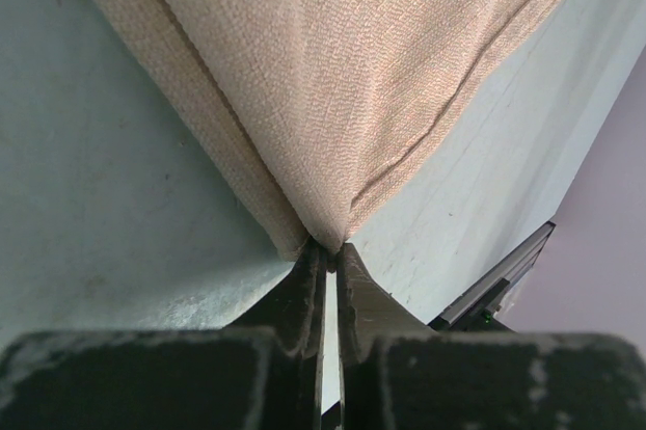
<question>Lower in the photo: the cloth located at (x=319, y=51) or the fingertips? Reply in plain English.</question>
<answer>In the photo, the fingertips appear lower than the cloth located at (x=319, y=51).</answer>
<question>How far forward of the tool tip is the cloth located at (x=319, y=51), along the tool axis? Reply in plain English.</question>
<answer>Only counting the approach direction, the cloth located at (x=319, y=51) is forward of the fingertip plane by 0.7 cm.</answer>
